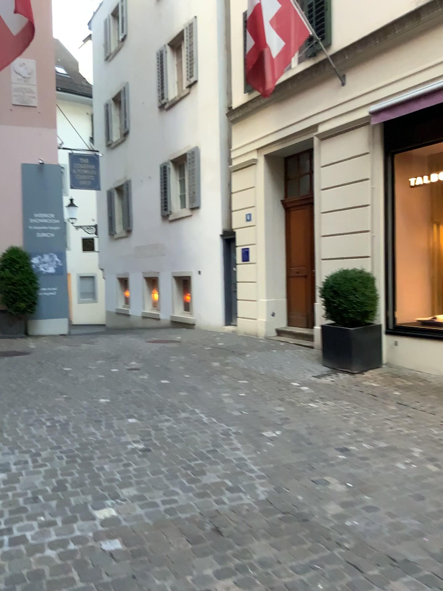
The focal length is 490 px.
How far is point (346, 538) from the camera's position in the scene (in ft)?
8.22

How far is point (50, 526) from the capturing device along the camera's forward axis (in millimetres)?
2471

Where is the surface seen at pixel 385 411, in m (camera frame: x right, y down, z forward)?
(1.65, 1.22, 4.93)

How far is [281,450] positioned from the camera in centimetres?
372

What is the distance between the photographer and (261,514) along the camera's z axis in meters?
2.70

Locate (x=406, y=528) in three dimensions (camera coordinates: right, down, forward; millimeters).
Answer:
(992, 1280, 2629)

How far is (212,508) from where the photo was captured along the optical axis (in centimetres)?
276

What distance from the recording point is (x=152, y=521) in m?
2.58

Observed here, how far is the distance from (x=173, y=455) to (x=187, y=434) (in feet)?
1.52

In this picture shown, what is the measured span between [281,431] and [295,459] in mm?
610

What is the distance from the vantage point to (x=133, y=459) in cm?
339

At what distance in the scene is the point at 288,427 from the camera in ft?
14.1

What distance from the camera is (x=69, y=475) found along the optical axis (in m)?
3.07

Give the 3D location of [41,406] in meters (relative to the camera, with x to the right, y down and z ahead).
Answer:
(-1.68, 1.10, 4.61)
